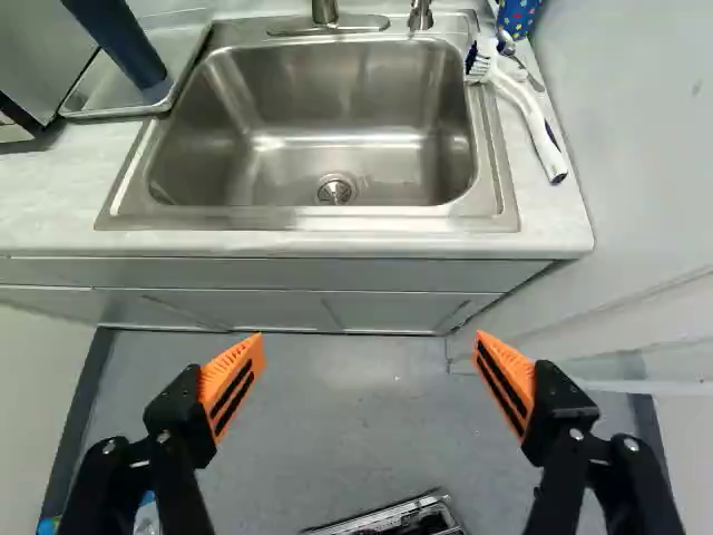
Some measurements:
the surface at <667, 429> → the white-handled brush at <534, 117> length - 1236 mm.
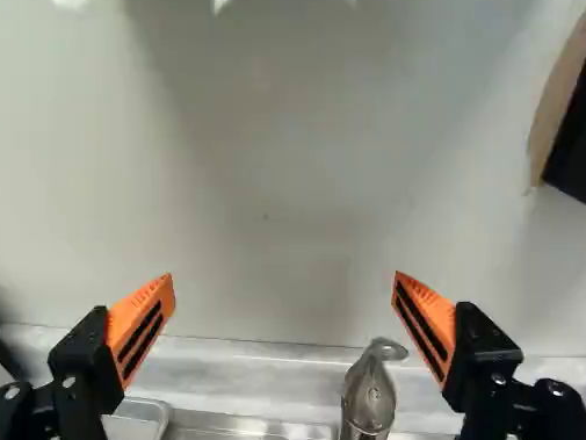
the faucet at <368, 410> → the tray at <138, 431> length - 335 mm.
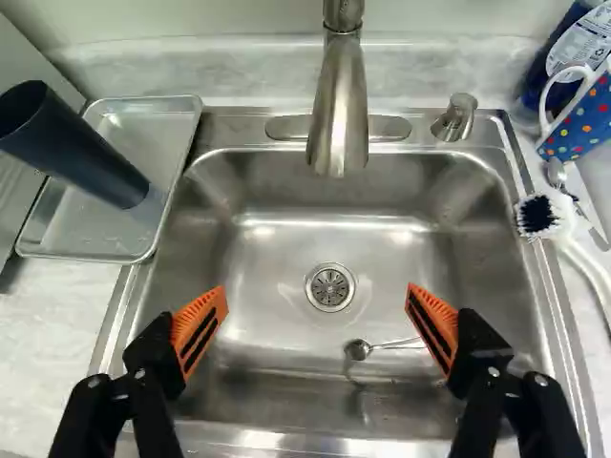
the sink at <285, 250> → the tray at <144, 123> length - 383 mm.
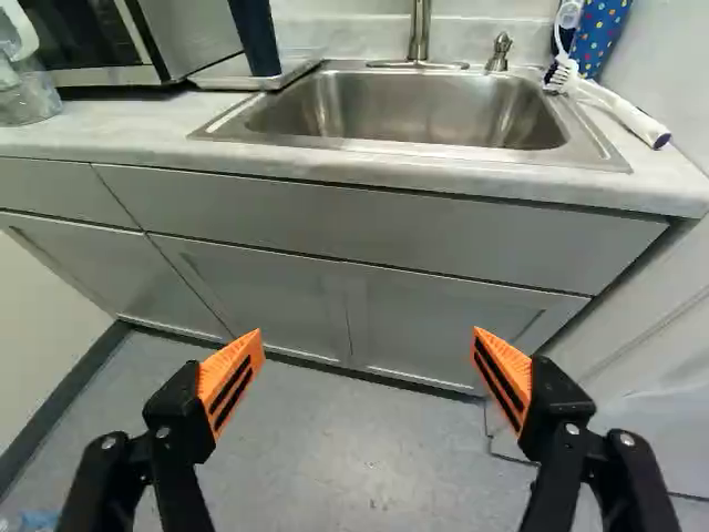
the steel sink at <410, 111> → the cup at <256, 39> length - 387 mm.
